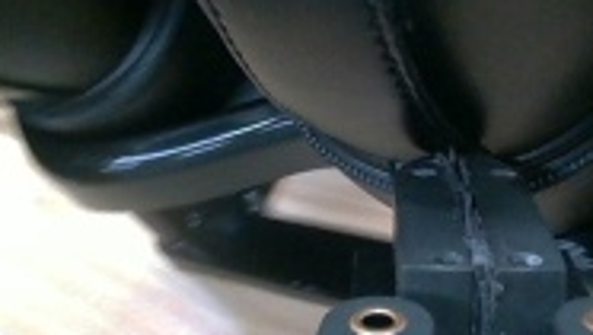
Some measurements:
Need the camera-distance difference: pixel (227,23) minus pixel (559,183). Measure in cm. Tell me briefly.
Roughly -2.4 cm.
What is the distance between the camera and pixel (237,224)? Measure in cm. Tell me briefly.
About 30.6 cm.
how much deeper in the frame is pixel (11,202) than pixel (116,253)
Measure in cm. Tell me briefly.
Something like 5.3 cm.
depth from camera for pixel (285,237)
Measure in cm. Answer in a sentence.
It's 29.3 cm away.
